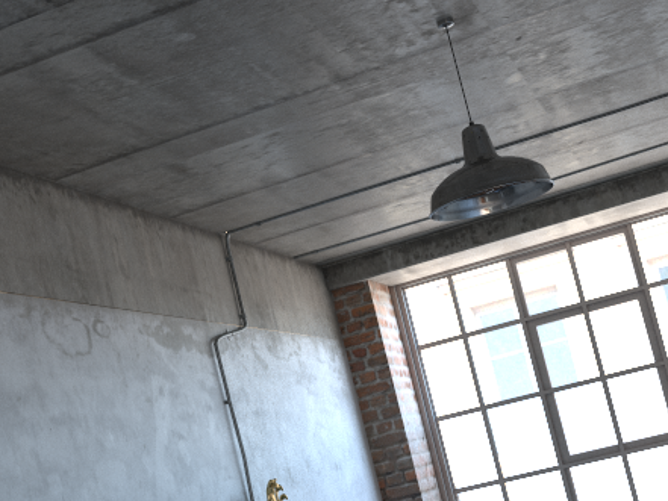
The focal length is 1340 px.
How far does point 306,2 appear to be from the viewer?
16.0 ft

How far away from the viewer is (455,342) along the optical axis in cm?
1095

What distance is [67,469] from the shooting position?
18.2 ft

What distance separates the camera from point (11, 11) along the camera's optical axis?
3100 mm

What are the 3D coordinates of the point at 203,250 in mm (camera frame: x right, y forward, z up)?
(-773, 7963, -1)

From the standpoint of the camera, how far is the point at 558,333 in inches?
422

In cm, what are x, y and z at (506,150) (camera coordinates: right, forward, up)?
(101, 807, 58)

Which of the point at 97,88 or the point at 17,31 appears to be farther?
the point at 97,88

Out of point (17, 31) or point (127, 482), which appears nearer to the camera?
point (17, 31)

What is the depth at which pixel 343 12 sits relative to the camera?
5.08 metres

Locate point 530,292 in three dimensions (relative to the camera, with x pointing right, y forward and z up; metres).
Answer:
(1.56, 10.82, -0.34)

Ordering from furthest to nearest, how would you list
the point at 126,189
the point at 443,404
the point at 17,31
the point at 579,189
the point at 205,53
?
1. the point at 443,404
2. the point at 579,189
3. the point at 126,189
4. the point at 205,53
5. the point at 17,31

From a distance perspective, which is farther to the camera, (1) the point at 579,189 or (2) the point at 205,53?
(1) the point at 579,189

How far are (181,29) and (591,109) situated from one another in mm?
3400

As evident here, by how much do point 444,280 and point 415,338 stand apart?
1.71ft

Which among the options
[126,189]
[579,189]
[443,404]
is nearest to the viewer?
[126,189]

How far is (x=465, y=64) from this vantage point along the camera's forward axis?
6.13 meters

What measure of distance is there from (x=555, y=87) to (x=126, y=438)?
2770mm

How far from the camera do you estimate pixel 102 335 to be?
6.28m

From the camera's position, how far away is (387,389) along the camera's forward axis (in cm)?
1026

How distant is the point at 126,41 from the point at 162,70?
400mm

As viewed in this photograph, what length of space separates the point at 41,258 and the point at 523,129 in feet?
9.84

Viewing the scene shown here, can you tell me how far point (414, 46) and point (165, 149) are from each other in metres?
1.29
